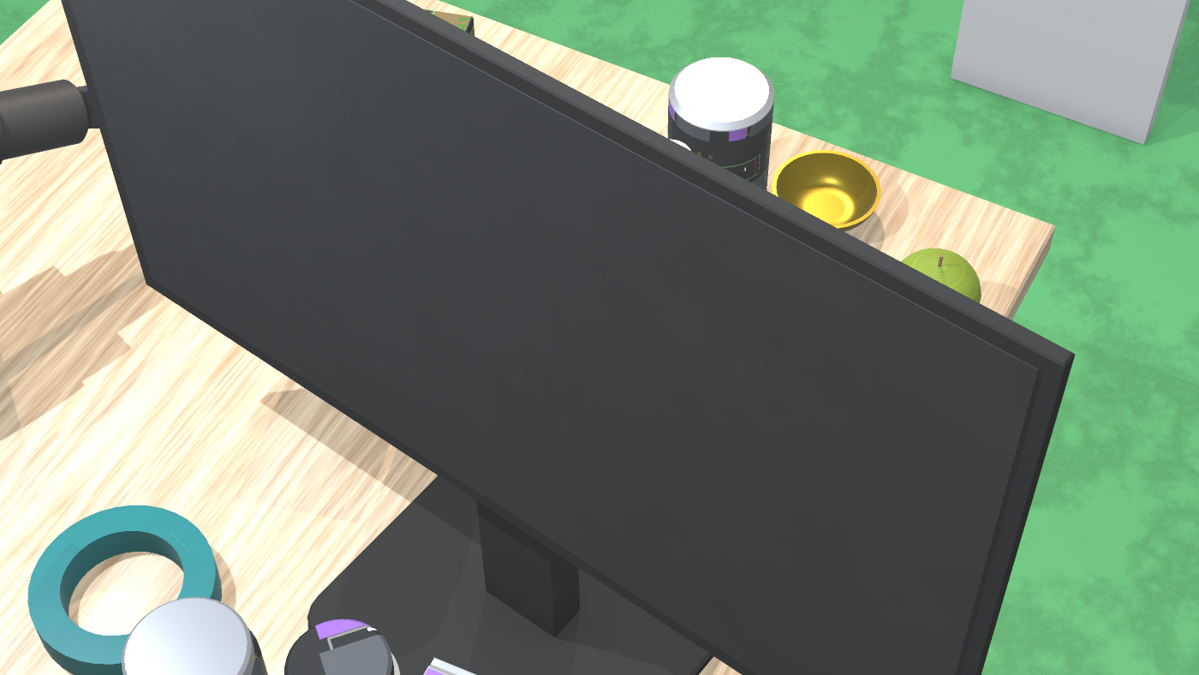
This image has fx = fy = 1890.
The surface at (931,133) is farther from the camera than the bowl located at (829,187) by 1.3 metres.
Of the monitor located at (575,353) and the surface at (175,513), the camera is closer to the monitor located at (575,353).
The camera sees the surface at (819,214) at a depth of 1.4 metres.
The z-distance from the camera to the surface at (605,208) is 0.8 metres.
